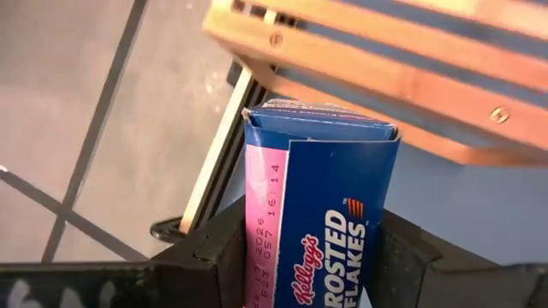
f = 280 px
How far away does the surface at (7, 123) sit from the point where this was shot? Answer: It's 163.2 centimetres away.
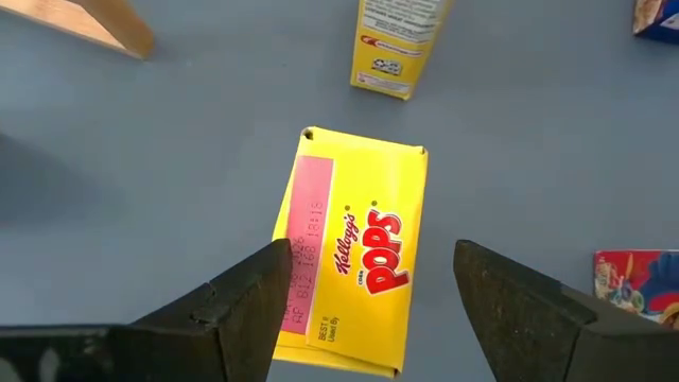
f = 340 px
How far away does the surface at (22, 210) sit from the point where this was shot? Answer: It's 21.5 centimetres away.
